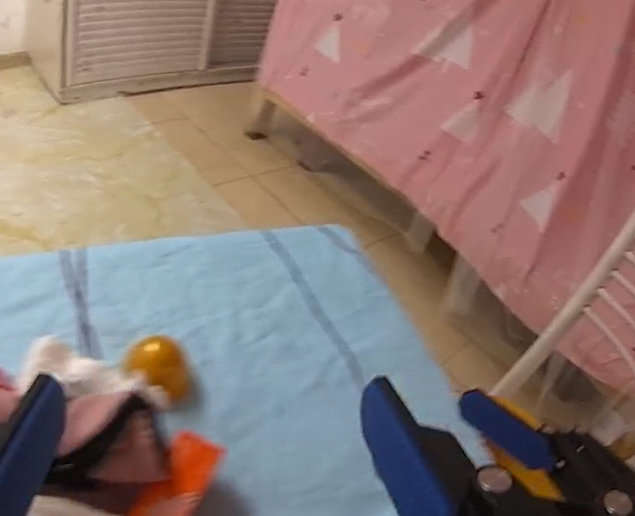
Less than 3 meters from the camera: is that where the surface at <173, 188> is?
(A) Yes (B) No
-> (A)
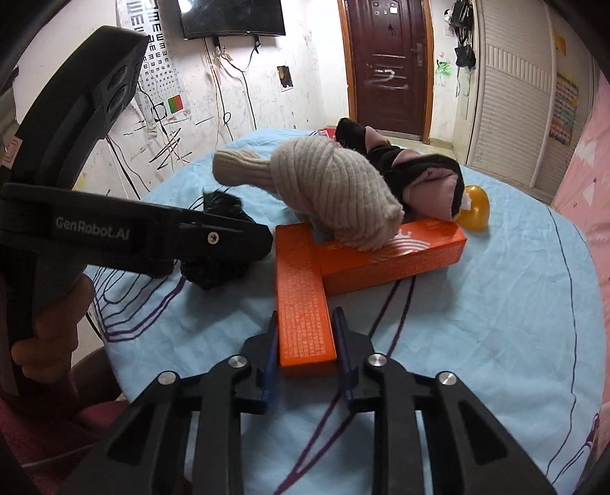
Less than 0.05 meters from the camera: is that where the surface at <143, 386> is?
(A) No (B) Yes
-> (A)
